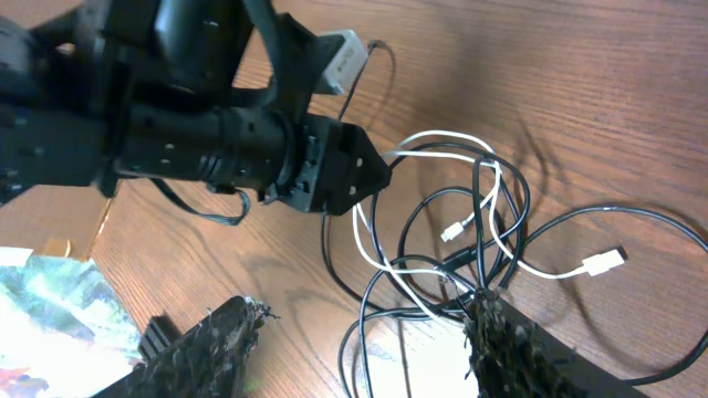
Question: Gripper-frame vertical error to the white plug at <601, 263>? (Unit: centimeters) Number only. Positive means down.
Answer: 9.7

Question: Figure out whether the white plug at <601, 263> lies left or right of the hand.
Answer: right

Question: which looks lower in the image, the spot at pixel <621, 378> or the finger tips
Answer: the spot at pixel <621, 378>

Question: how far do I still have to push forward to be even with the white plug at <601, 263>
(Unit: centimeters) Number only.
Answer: 16.9

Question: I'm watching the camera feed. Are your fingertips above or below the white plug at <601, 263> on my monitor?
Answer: below

